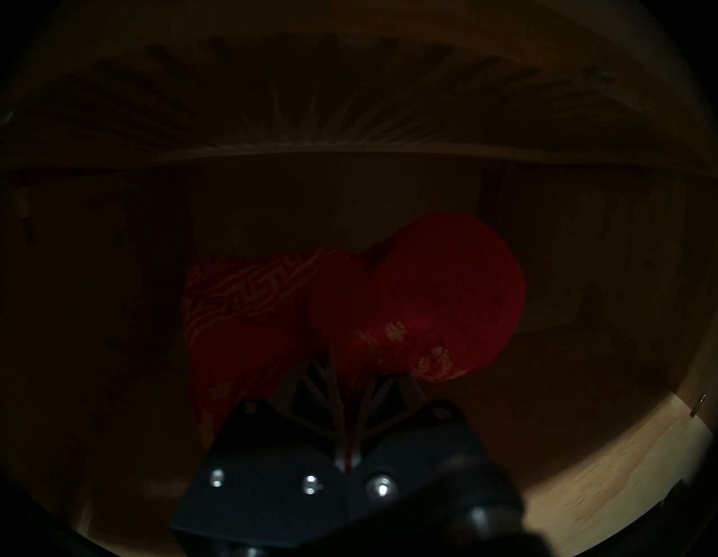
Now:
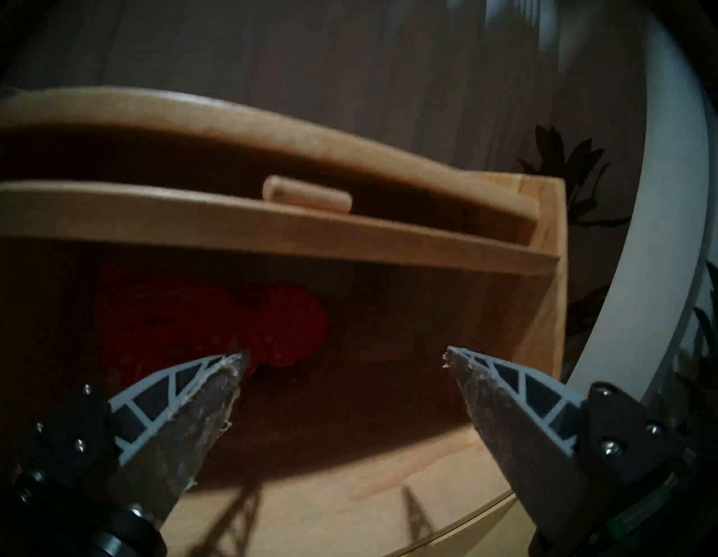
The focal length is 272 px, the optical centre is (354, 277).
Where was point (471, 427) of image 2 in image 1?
[673, 395]
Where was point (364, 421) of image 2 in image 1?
[562, 411]
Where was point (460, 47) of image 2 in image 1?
out of view
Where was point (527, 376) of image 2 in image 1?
on the gripper
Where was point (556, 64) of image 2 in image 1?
out of view
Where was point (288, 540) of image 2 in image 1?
out of view
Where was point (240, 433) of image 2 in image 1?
hidden
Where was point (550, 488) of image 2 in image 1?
on the gripper
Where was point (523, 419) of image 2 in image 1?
on the gripper
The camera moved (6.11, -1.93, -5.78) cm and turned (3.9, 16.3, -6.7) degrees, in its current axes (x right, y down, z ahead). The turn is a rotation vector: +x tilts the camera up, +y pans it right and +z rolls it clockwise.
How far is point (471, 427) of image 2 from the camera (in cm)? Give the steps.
Match in image 1: (673, 395)
Lens distortion: too large to triangulate
Depth by eye ≈ 23.3 cm
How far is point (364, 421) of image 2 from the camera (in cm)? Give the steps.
Match in image 1: (562, 411)
Lens distortion: too large to triangulate
Depth by eye ≈ 22.0 cm
